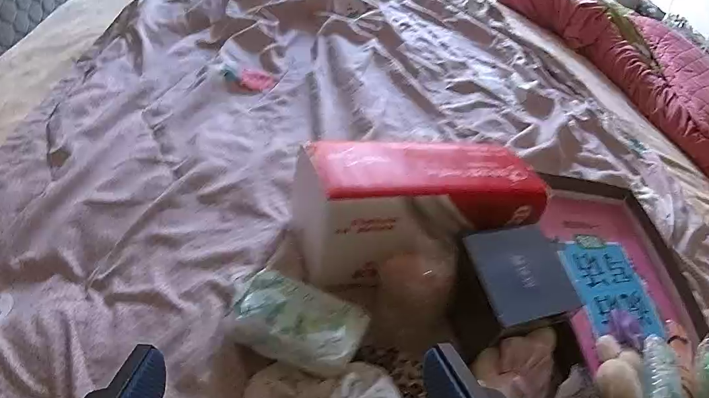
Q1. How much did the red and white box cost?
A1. The photo doesn't show what it cost.

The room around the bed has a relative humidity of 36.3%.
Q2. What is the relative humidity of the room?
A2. The room's relative humidity is 36.3%.

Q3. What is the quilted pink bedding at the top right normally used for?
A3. Keeping warm in bed

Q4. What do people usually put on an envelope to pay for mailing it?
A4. A postage stamp

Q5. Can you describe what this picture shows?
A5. A rumpled, pale pinkish sheet has a red and white box, a dark box, a plastic-wrapped pack, soft-looking items and a pink and blue printed item on it, with gripper tips at the bottom edge.

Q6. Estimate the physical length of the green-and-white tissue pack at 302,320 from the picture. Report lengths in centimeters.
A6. The true length of the green-and-white tissue pack at 302,320, not its pixel size, is 7.2cm.

